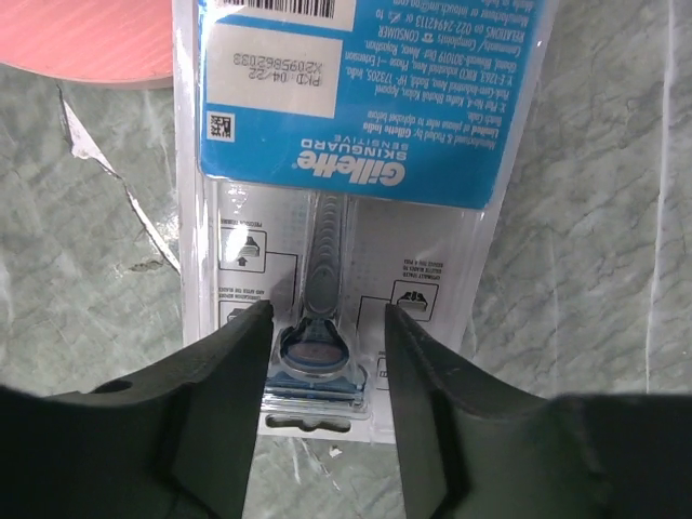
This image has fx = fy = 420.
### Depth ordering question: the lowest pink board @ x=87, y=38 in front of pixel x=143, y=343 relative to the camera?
yes

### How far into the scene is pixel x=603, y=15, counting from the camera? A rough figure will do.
14 cm

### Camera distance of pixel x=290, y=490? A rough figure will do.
19 cm

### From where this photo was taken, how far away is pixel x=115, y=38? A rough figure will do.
12 cm

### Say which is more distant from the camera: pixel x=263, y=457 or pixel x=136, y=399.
pixel x=263, y=457

